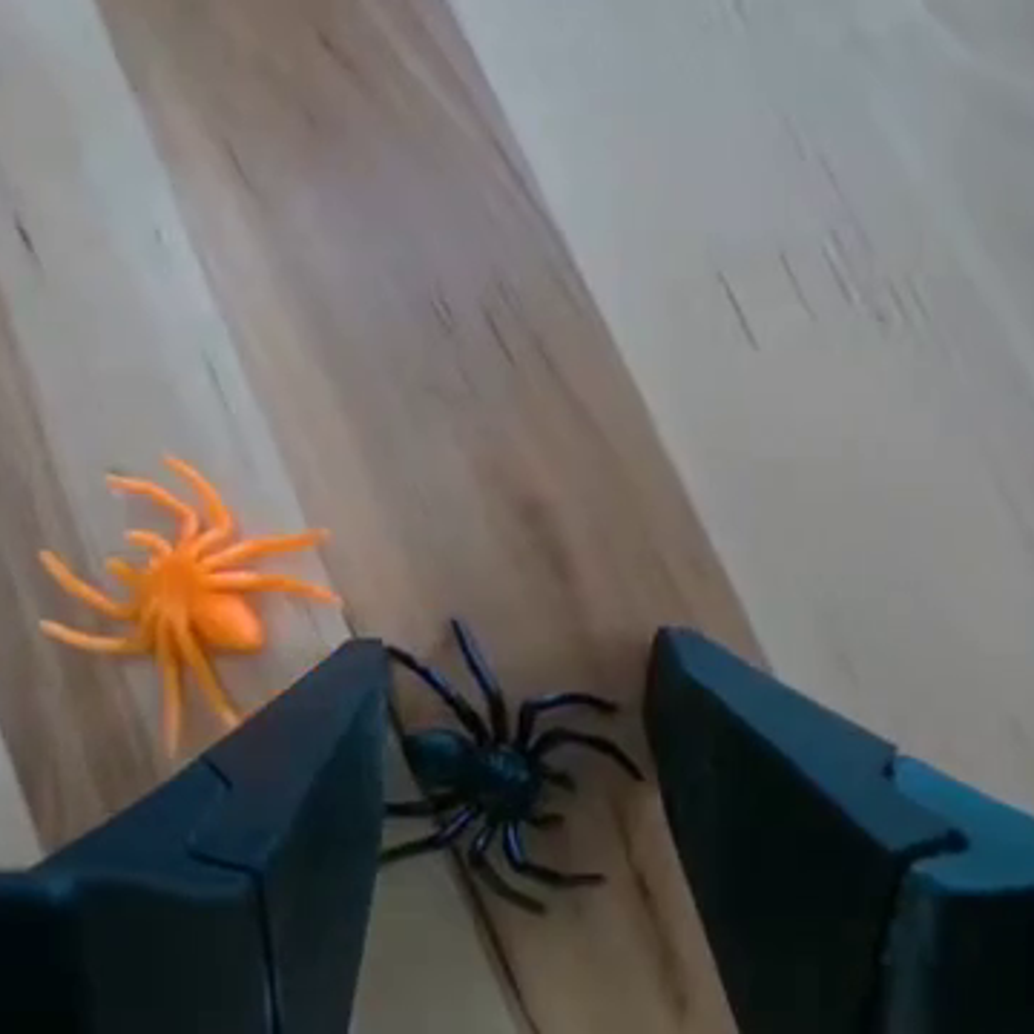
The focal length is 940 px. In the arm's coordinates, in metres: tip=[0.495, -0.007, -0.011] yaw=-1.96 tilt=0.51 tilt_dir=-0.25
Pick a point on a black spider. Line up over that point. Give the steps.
Black spider: pixel (498, 774)
Spot straight below the gripper: (535, 674)
Offset right in the image ≈ -0.004 m
Offset up in the image ≈ -0.011 m
Image right, in the arm's axes = (cos(yaw), sin(yaw)) = (cos(-1.96), sin(-1.96)) = (-0.379, -0.925)
Image up, in the arm's axes = (-sin(yaw), cos(yaw)) = (0.925, -0.379)
Move = offset right × image right + offset up × image up = -0.004 × (-0.379, -0.925) + (-0.011) × (0.925, -0.379) = (-0.009, 0.008) m
New position = tip + move = (0.495, -0.007) + (-0.009, 0.008) = (0.486, 0.001) m
Distance to move = √((-0.009)² + 0.008²) = 0.012 m
Lined up already (within 0.02 m)? 0.012 < 0.02, so yes
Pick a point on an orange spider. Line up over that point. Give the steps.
Orange spider: pixel (185, 598)
Spot straight below the gripper: (535, 674)
Offset right in the image ≈ -0.040 m
Offset up in the image ≈ 0.008 m
Image right, in the arm's axes = (cos(yaw), sin(yaw)) = (cos(-1.96), sin(-1.96)) = (-0.379, -0.925)
Image up, in the arm's axes = (-sin(yaw), cos(yaw)) = (0.925, -0.379)
Move = offset right × image right + offset up × image up = -0.040 × (-0.379, -0.925) + 0.008 × (0.925, -0.379) = (0.023, 0.034) m
New position = tip + move = (0.495, -0.007) + (0.023, 0.034) = (0.518, 0.027) m
Distance to move = √(0.023² + 0.034²) = 0.041 m
Lined up already (within 0.02 m)? 0.041 ≥ 0.02, so no
